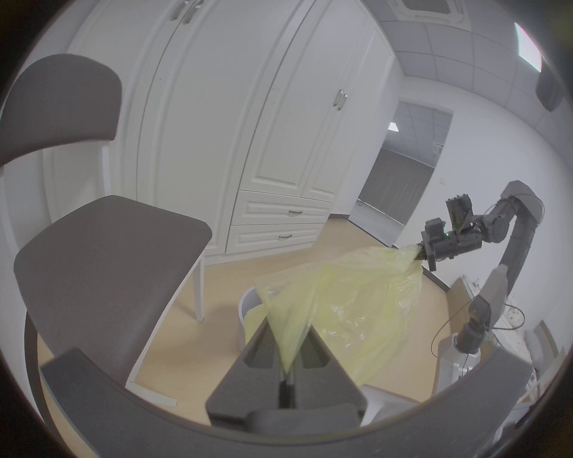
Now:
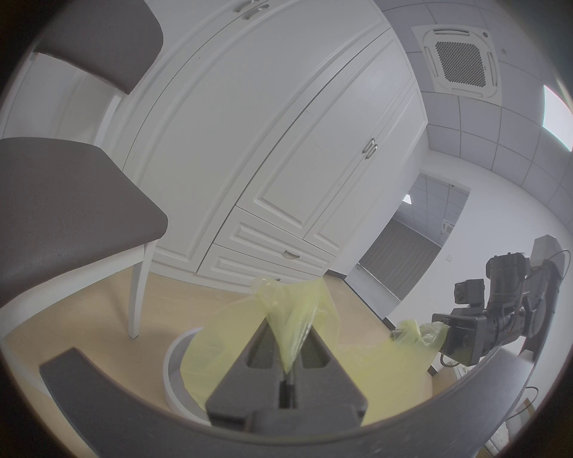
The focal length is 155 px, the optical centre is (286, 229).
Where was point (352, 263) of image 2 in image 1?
[352, 201]
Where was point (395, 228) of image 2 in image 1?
[388, 157]
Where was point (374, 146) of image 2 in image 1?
[344, 95]
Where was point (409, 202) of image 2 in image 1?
[396, 130]
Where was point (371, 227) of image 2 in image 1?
[361, 164]
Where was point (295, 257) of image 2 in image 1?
[298, 213]
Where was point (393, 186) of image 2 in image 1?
[373, 124]
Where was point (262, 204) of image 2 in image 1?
[259, 180]
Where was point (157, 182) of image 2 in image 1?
[170, 197]
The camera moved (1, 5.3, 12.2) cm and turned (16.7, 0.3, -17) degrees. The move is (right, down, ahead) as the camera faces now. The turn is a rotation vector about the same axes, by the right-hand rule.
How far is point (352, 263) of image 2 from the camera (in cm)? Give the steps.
Match in image 1: (352, 201)
Lens distortion: small
Corrected for the turn = (352, 201) rotated by (-16.7, -0.3, 17) degrees = (350, 266)
Parallax in y = 266 - 263 = 3 px, too small to triangulate
Estimated depth ~ 245.1 cm
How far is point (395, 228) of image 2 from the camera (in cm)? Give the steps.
Match in image 1: (388, 157)
Lens distortion: too large to triangulate
Estimated depth ~ 562.4 cm
